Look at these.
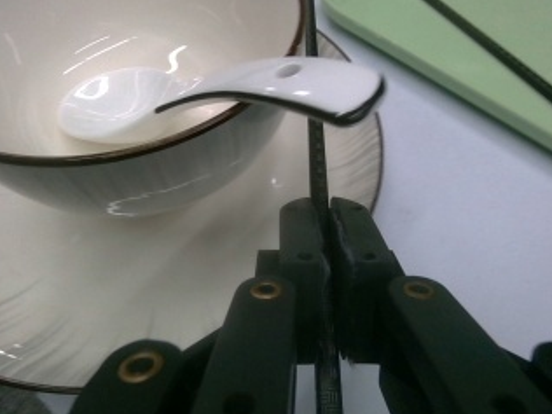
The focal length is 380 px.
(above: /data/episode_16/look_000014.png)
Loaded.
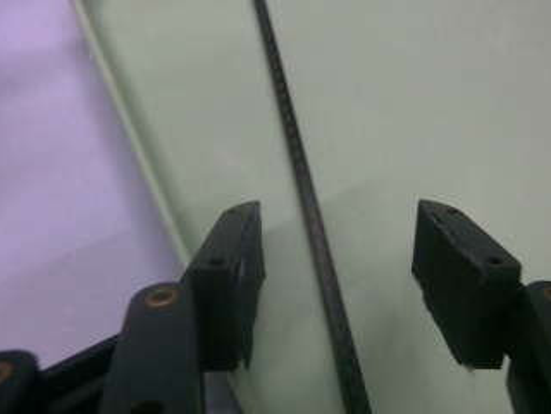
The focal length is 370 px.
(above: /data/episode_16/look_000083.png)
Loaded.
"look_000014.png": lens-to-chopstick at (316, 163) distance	0.110 m
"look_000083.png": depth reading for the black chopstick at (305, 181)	0.116 m
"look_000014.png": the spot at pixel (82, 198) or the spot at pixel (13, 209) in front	the spot at pixel (82, 198)
